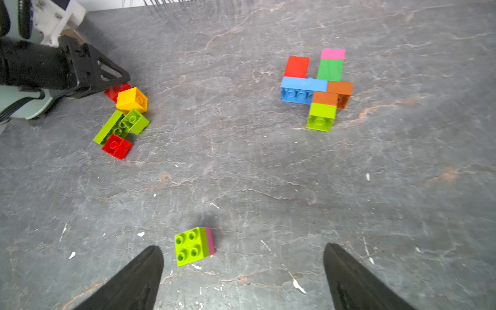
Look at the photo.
Q: Of left or right, which half of the picture lacks the square lime brick located at x=323, y=112?
A: Left
Q: Suppose the gripper grabbed at its current spot and missed the square lime brick located at x=323, y=112; from the camera's view, was the miss to the left or right of the square lime brick located at x=323, y=112?
A: Left
Q: Scanning the photo bottom row first and moving up, which gets encountered earlier, the square lime brick located at x=323, y=112 or the pink brick located at x=329, y=53?
A: The square lime brick
